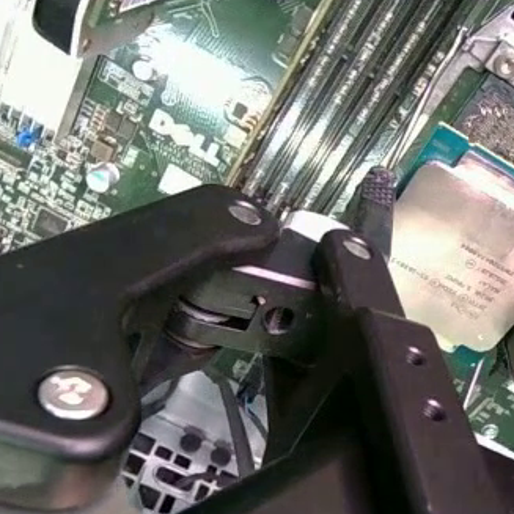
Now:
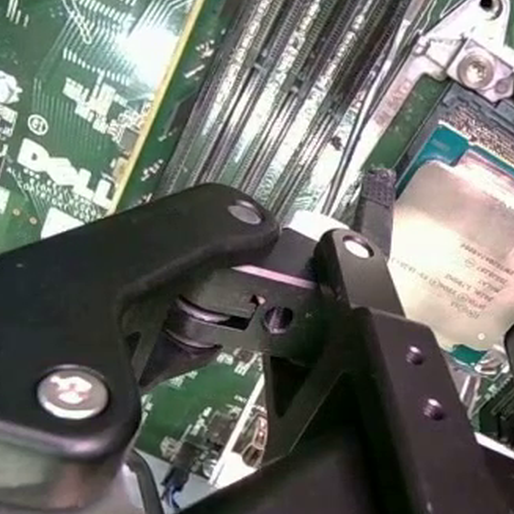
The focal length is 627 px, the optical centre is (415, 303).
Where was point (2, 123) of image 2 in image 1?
[141, 96]
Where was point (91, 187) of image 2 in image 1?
[204, 148]
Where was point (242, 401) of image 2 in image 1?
hidden
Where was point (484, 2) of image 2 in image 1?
out of view
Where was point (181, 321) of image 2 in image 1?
on the gripper
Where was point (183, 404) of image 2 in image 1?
hidden
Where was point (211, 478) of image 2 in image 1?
hidden
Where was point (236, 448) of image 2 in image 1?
hidden
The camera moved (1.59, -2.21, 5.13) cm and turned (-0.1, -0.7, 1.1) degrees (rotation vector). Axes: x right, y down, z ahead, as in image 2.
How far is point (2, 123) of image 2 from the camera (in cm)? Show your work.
Same point in image 1: (141, 96)
Lens distortion: too large to triangulate
Estimated depth: about 16.3 cm
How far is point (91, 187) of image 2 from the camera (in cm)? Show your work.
Same point in image 1: (204, 148)
Lens distortion: small
Corrected for the turn = (204, 148) rotated by (0.1, 0.7, -1.1) degrees = (209, 151)
Disparity in x = 209 - 91 = 118 px
Pixels from centre = 209 - 415 = -206 px
Depth = (focal length * move right - pixels from centre * move ahead) / disparity = (627 * 1.59 - (-206) * 5.13) / 118 = (996.93 - (-1056.78)) / 118 = 2053.71 / 118 = 17.4 cm
